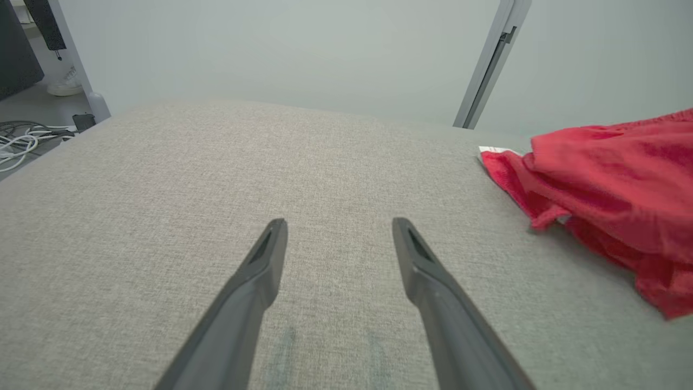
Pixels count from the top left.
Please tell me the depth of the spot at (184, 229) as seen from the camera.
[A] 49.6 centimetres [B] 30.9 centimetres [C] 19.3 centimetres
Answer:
C
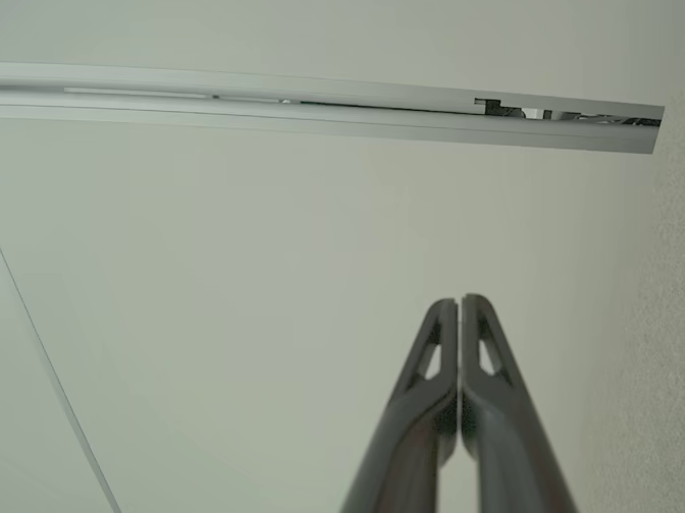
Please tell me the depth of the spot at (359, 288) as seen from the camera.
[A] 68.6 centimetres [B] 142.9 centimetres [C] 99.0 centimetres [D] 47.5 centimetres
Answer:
A
